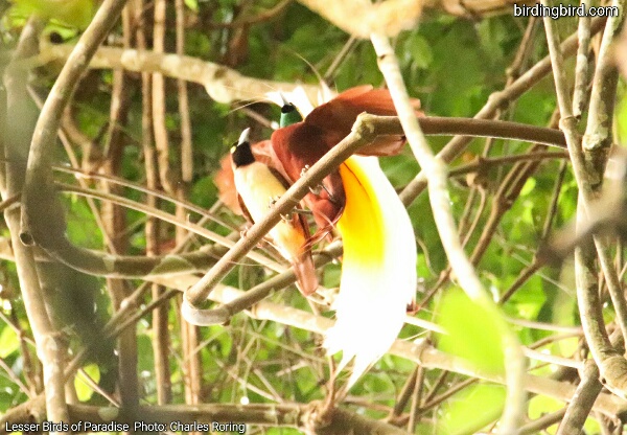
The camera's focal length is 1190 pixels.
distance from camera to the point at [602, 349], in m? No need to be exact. Depth: 1.29 m.
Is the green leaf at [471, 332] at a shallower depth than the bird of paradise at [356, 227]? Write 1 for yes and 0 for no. 1
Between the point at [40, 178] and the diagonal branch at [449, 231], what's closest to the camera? Closer: the diagonal branch at [449, 231]
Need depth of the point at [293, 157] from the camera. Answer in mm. It's roughly 1461 mm from the lens.
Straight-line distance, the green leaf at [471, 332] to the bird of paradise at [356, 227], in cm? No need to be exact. Looks like 55 cm.
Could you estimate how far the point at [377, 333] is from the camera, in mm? Its depth is about 1460 mm.
